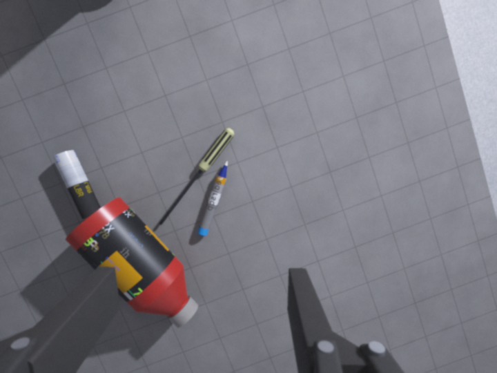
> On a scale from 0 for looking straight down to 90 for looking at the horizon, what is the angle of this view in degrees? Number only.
8
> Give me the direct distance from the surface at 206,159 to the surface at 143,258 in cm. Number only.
11.6
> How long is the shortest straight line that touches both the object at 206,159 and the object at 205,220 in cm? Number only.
1.0
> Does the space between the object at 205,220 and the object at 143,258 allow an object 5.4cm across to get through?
nope
